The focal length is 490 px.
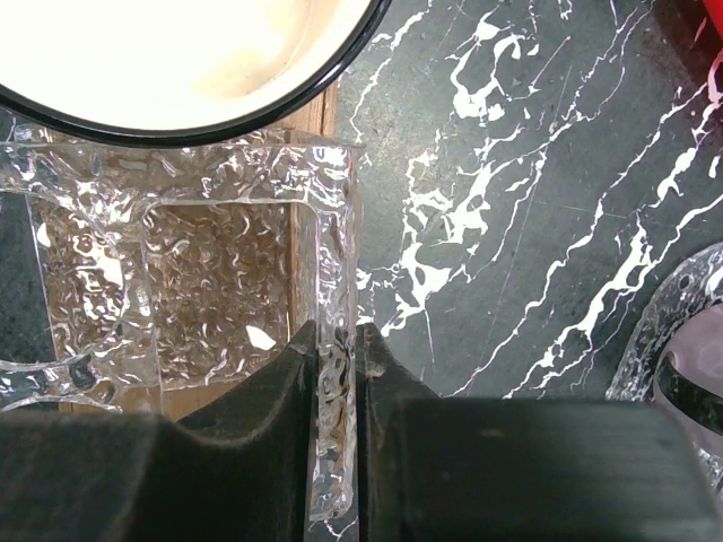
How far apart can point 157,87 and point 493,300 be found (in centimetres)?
20.1

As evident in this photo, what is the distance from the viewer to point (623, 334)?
275 millimetres

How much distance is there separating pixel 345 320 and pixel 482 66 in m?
0.148

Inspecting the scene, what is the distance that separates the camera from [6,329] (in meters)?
0.205

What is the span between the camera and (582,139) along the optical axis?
232 mm

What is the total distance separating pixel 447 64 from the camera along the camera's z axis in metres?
0.209

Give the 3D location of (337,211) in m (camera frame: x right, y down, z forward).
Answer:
(-0.005, -0.013, 0.109)

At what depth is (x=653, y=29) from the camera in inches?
8.75

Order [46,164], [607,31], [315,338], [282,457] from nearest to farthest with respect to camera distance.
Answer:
1. [282,457]
2. [46,164]
3. [315,338]
4. [607,31]

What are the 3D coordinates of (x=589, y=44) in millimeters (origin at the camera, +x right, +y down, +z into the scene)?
(102, -102, 218)

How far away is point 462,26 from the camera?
0.205 m

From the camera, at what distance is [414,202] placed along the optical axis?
0.225 metres

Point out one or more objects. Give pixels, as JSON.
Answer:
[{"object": "clear textured holder", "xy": [211, 281]}]

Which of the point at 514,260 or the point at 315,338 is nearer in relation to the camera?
the point at 315,338

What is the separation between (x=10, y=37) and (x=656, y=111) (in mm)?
258

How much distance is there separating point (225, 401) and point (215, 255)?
110mm

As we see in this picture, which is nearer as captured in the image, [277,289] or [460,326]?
[277,289]

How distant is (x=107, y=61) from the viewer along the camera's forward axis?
0.261 feet
